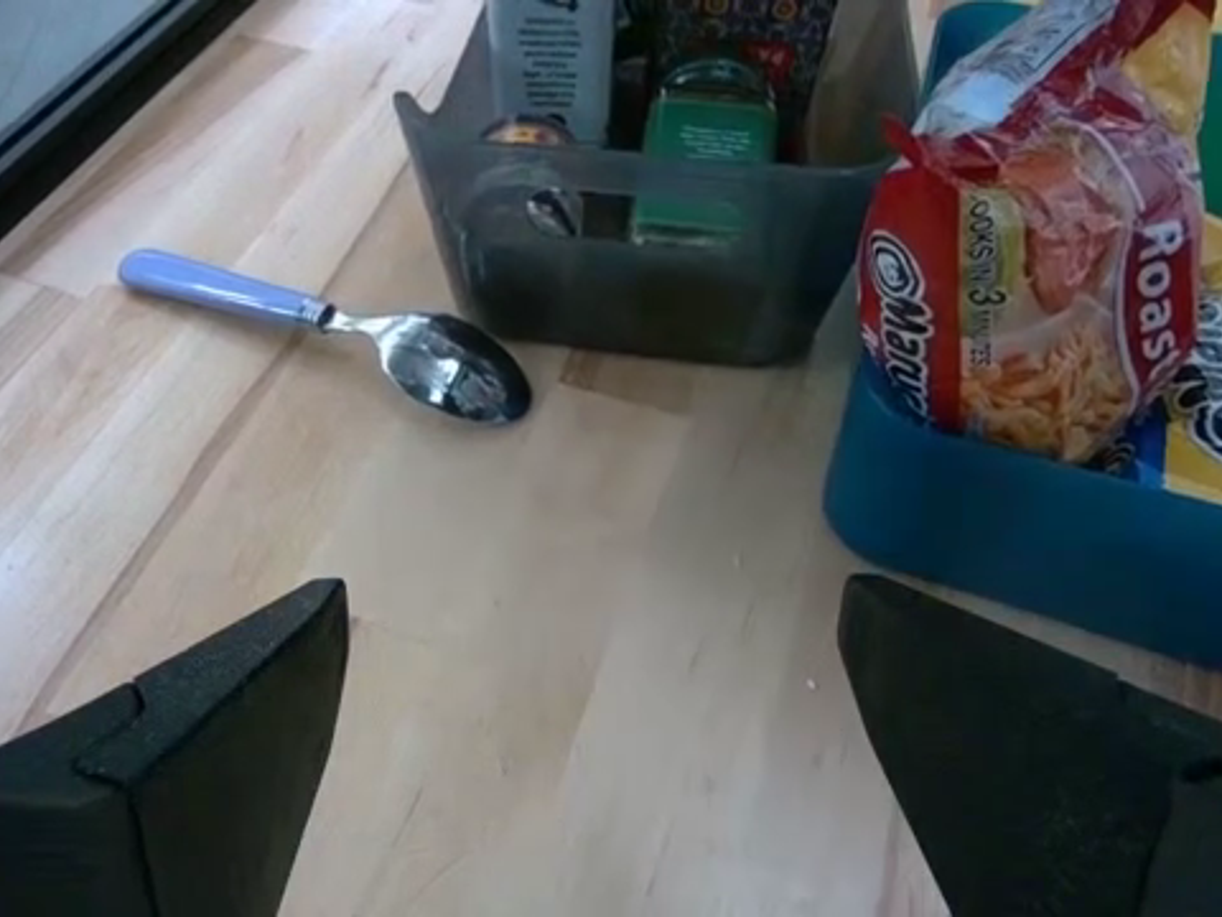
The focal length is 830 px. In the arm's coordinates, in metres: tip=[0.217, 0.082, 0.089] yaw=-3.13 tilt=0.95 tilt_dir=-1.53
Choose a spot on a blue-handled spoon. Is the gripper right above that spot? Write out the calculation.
Blue-handled spoon: pixel (324, 319)
Going straight down, the gripper lands at: (588, 795)
Gap right in the image ≈ -0.079 m
Gap up in the image ≈ 0.148 m
Image right, in the arm's axes = (cos(yaw), sin(yaw)) = (cos(-3.13), sin(-3.13)) = (-1.000, -0.012)
Image up, in the arm's axes = (-sin(yaw), cos(yaw)) = (0.012, -1.000)
Move = gap right × image right + gap up × image up = -0.079 × (-1.000, -0.012) + 0.148 × (0.012, -1.000) = (0.081, -0.147) m
Target = tip + move = (0.217, 0.082) + (0.081, -0.147) = (0.298, -0.065) m
Distance to move = √(0.081² + (-0.147)²) = 0.168 m
Lined up (within 0.02 m)? 0.168 ≥ 0.02, so no
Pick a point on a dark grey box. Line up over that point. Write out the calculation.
Dark grey box: pixel (668, 230)
Going straight down, the gripper lands at: (588, 795)
Gap right in the image ≈ 0.028 m
Gap up in the image ≈ 0.134 m
Image right, in the arm's axes = (cos(yaw), sin(yaw)) = (cos(-3.13), sin(-3.13)) = (-1.000, -0.012)
Image up, in the arm's axes = (-sin(yaw), cos(yaw)) = (0.012, -1.000)
Move = gap right × image right + gap up × image up = 0.028 × (-1.000, -0.012) + 0.134 × (0.012, -1.000) = (-0.026, -0.134) m
Target = tip + move = (0.217, 0.082) + (-0.026, -0.134) = (0.191, -0.052) m
Distance to move = √((-0.026)² + (-0.134)²) = 0.136 m
Already lined up (within 0.02 m)? 0.136 ≥ 0.02, so no
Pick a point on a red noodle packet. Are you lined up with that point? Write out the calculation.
Red noodle packet: pixel (1024, 281)
Going straight down, the gripper lands at: (588, 795)
Gap right in the image ≈ 0.081 m
Gap up in the image ≈ 0.065 m
Image right, in the arm's axes = (cos(yaw), sin(yaw)) = (cos(-3.13), sin(-3.13)) = (-1.000, -0.012)
Image up, in the arm's axes = (-sin(yaw), cos(yaw)) = (0.012, -1.000)
Move = gap right × image right + gap up × image up = 0.081 × (-1.000, -0.012) + 0.065 × (0.012, -1.000) = (-0.080, -0.066) m
Target = tip + move = (0.217, 0.082) + (-0.080, -0.066) = (0.137, 0.016) m
Distance to move = √((-0.080)² + (-0.066)²) = 0.104 m
Lined up (within 0.02 m)? 0.104 ≥ 0.02, so no
